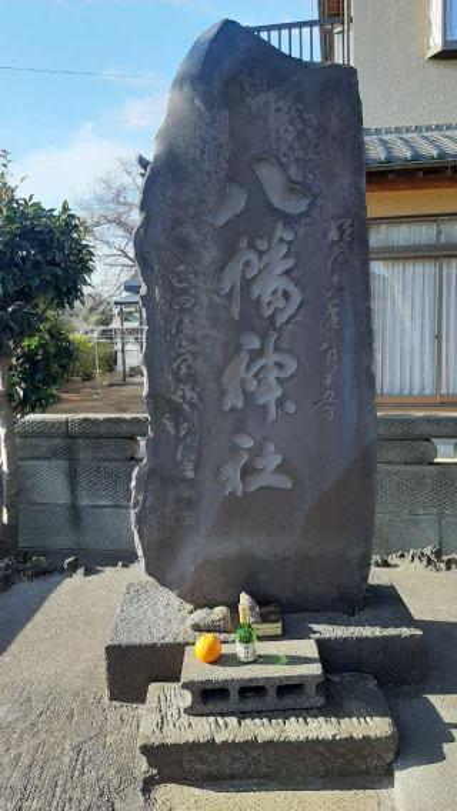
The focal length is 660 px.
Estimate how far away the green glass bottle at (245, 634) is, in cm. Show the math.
Edges: (243, 605), (247, 663)
True span ≈ 25.5 cm
Span in pixels = √((247 - 243)² + (663 - 605)²) = 58 px
Distance = focal length × true span / span in pixels = 660 × 25.5 / 58 = 290.2 cm
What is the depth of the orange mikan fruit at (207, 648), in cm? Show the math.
Edges: (207, 632), (207, 664)
True span ≈ 13.6 cm
Span in pixels = 664 - 632 = 32 px
Distance = focal length × true span / span in pixels = 660 × 13.6 / 32 = 280.5 cm
